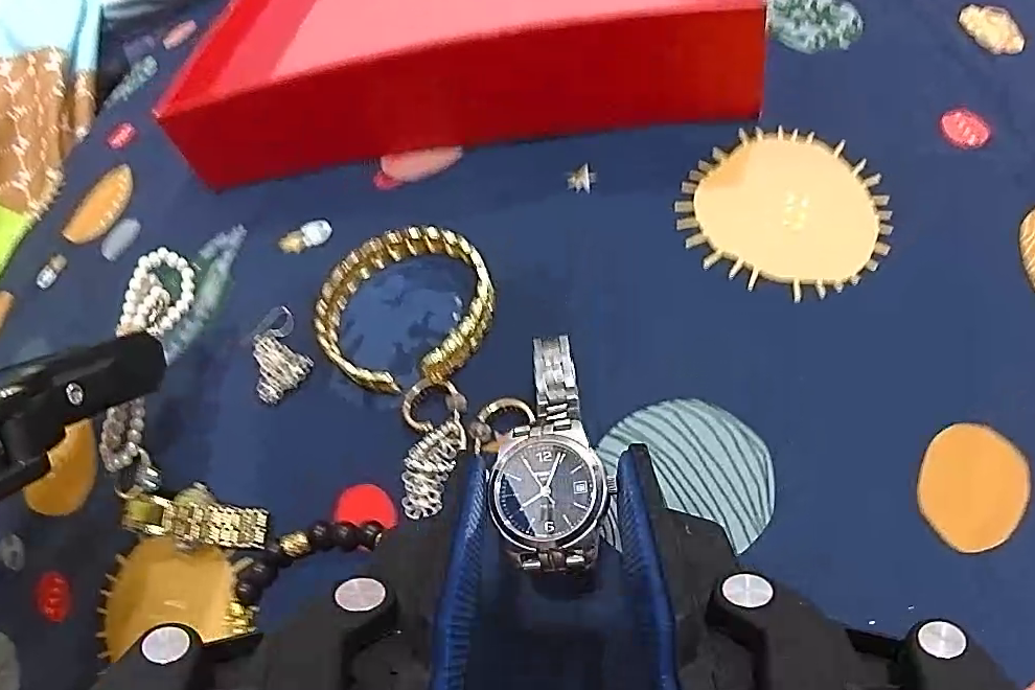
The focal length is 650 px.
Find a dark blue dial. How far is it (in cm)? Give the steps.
Location: (546, 493)
Opposite edges: (496, 466), (593, 514)
Span in the image = √((593 − 496)² + (514 − 466)²) = 108 px
True span ≈ 2.0 cm
Distance = focal length × true span / span in the image = 650 × 2.0 / 108 = 12.0 cm
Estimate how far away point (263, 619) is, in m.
0.157
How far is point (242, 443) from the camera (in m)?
0.190
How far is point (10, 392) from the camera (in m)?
0.098
